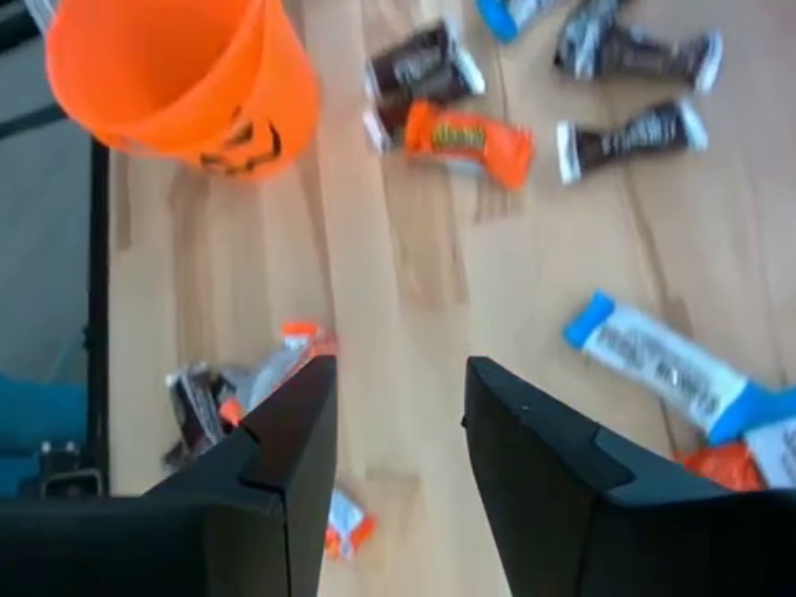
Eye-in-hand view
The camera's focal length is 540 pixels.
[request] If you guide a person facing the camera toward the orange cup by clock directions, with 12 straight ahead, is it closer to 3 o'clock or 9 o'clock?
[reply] 3 o'clock.
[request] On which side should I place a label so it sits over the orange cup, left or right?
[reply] Left.
